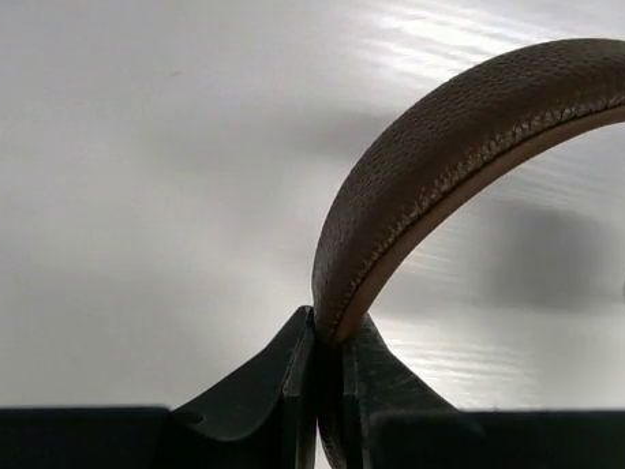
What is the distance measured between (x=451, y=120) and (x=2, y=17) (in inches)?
7.33

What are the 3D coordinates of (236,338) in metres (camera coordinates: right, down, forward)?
(-0.034, 0.048, 0.246)

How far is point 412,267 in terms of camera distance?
0.814ft

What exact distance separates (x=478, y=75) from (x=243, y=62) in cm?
12.8

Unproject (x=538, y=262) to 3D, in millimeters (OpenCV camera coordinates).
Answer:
(111, 14, 254)

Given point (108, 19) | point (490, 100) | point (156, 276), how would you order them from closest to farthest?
point (490, 100) → point (108, 19) → point (156, 276)

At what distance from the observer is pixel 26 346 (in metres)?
0.237

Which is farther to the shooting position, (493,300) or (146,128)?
(493,300)

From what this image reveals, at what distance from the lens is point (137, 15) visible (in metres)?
0.216

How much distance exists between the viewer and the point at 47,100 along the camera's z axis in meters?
0.219

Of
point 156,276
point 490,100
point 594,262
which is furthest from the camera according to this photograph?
point 594,262

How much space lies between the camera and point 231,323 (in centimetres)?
24.5

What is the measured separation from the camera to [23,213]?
226 millimetres

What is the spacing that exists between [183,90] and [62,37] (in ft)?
0.157

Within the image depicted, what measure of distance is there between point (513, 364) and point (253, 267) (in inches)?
5.57

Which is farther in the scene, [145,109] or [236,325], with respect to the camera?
[236,325]

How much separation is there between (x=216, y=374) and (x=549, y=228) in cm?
17.3

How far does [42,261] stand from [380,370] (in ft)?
0.608

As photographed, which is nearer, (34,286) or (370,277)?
(370,277)

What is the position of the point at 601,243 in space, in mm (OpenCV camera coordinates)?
(144, 4, 256)

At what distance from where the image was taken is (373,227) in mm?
109

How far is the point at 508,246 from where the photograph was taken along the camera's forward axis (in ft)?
0.823

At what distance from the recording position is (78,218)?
0.229 meters
